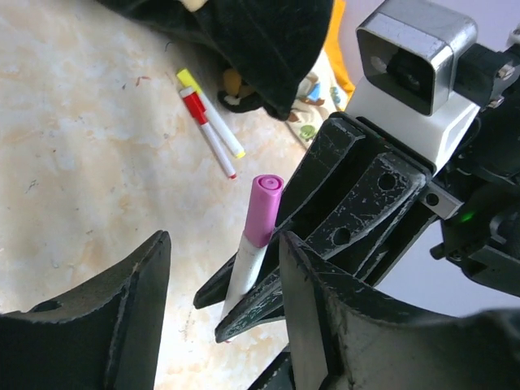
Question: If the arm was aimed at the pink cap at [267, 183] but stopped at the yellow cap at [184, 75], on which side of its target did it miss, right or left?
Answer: left

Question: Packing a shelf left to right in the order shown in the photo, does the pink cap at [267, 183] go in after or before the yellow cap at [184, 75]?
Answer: after

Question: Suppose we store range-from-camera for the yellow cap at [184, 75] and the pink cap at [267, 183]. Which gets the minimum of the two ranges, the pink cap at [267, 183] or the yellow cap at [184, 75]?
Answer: the pink cap

